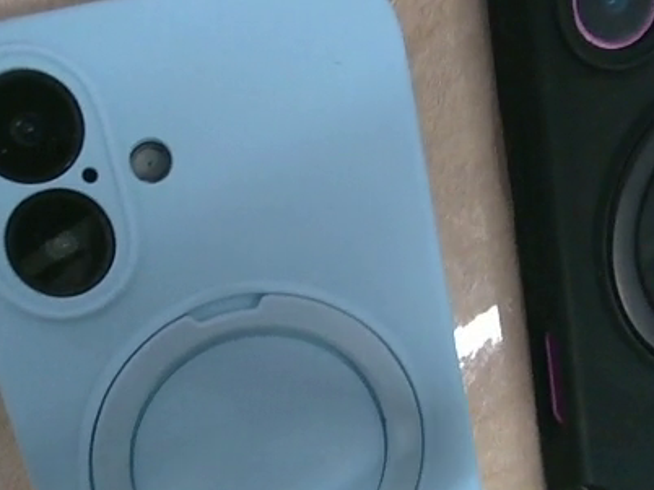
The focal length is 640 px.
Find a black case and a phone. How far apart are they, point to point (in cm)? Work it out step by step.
Black case: at (635, 145), depth ≈ 10.8 cm
Phone: at (179, 178), depth ≈ 9.7 cm
Offset in the image plane ≈ 7.7 cm
Depth offset = 10.8 - 9.7 = 1.1 cm
Total distance = sqrt(offset in the image plane^2 + depth offset^2) = sqrt(7.7^2 + 1.1^2) = 7.8 cm
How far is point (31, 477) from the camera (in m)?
0.102
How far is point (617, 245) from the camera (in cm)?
11.1
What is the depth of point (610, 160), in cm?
10.8
